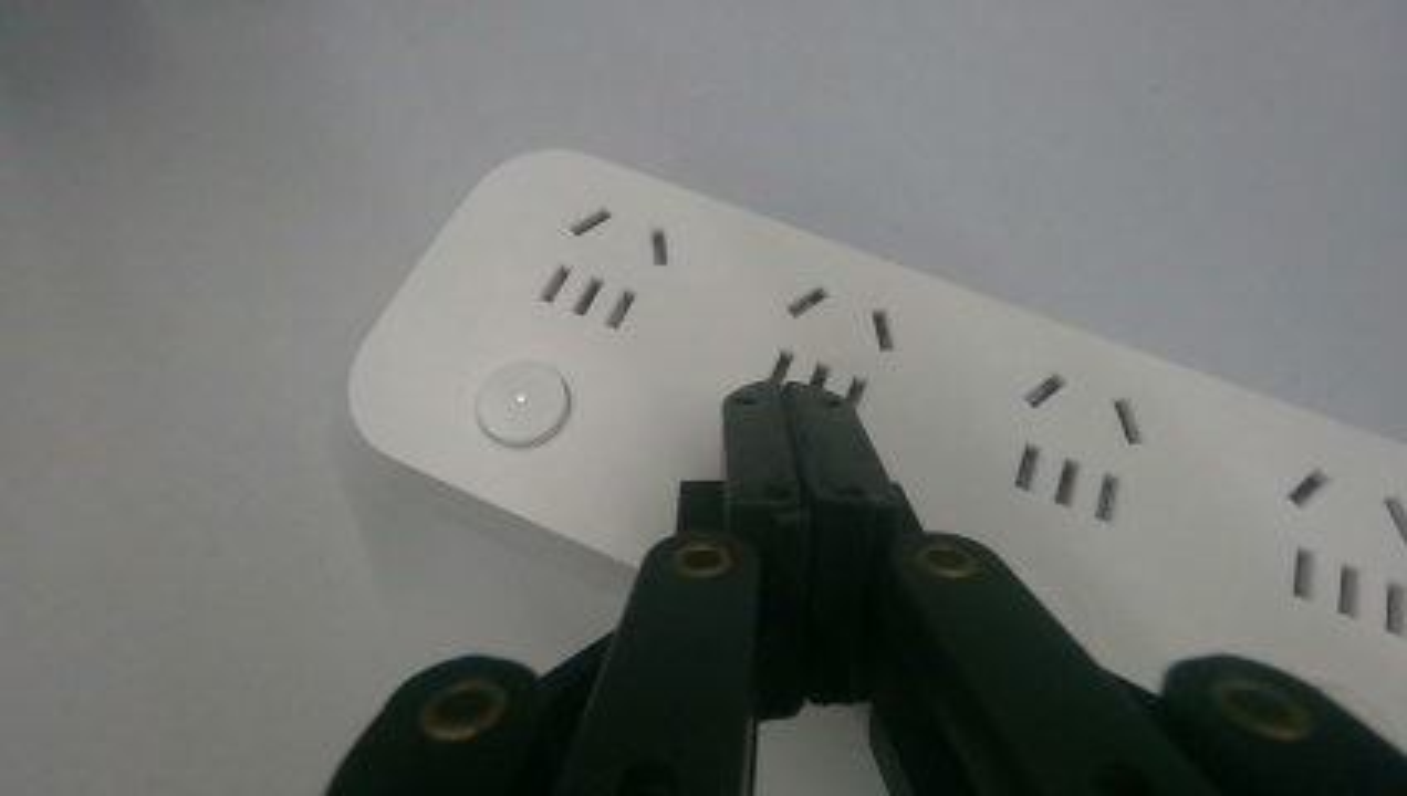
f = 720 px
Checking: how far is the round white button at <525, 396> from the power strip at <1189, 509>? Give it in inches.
roughly 4 inches
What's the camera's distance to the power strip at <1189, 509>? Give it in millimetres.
roughly 112 millimetres
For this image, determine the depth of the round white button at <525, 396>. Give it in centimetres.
roughly 12 centimetres
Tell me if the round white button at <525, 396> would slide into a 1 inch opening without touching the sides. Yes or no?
yes
